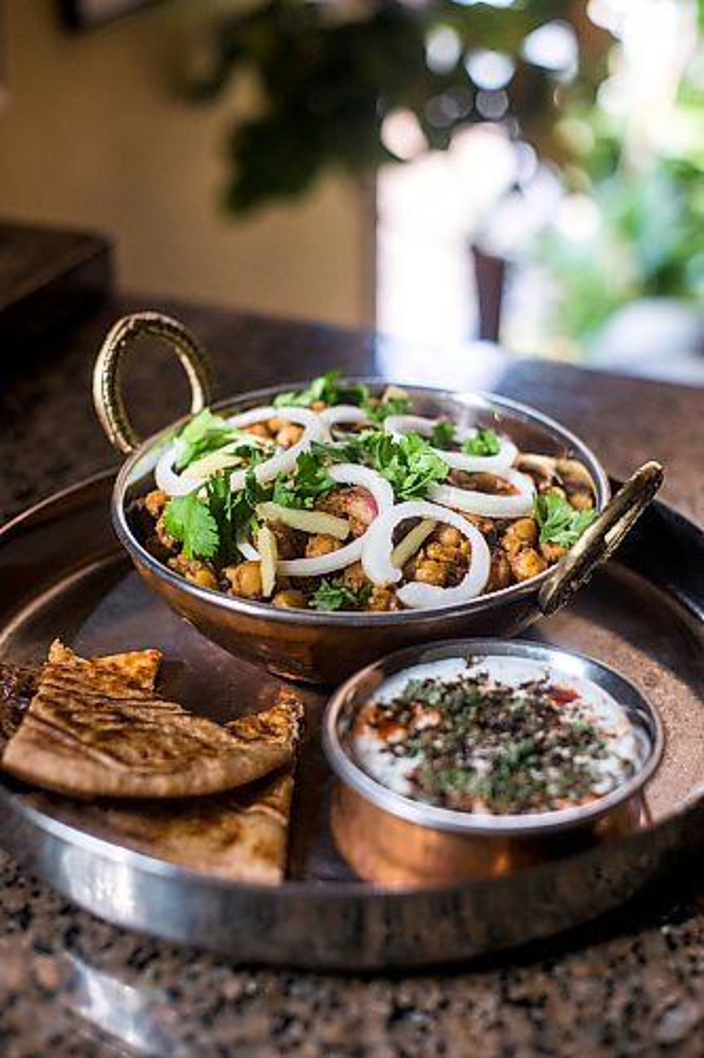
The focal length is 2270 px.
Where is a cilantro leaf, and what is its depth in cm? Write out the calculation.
Location: (402, 462)
Edges: (358, 439), (442, 479)
Apparent size = sqrt((442 - 358)^2 + (479 - 439)^2) = 93 px
Actual size: about 3.0 cm
Distance = focal length * actual size / apparent size = 2270 * 3.0 / 93 = 73.2 cm
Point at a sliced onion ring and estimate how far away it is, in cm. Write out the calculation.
Location: (261, 468)
Edges: (157, 483), (324, 424)
Apparent size = sqrt((324 - 157)^2 + (483 - 424)^2) = 177 px
Actual size: about 5.8 cm
Distance = focal length * actual size / apparent size = 2270 * 5.8 / 177 = 74.4 cm
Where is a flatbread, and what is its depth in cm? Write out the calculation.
Location: (199, 828)
Edges: (30, 803), (286, 834)
Apparent size = sqrt((286 - 30)^2 + (834 - 803)^2) = 258 px
Actual size: about 7.2 cm
Distance = focal length * actual size / apparent size = 2270 * 7.2 / 258 = 63.3 cm
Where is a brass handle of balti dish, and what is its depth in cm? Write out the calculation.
Location: (601, 538)
Edges: (542, 610), (660, 466)
Apparent size = sqrt((660 - 542)^2 + (610 - 466)^2) = 186 px
Actual size: about 5.6 cm
Distance = focal length * actual size / apparent size = 2270 * 5.6 / 186 = 68.3 cm
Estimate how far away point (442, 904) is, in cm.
60.1
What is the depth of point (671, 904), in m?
0.63
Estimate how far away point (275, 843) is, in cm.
63.4
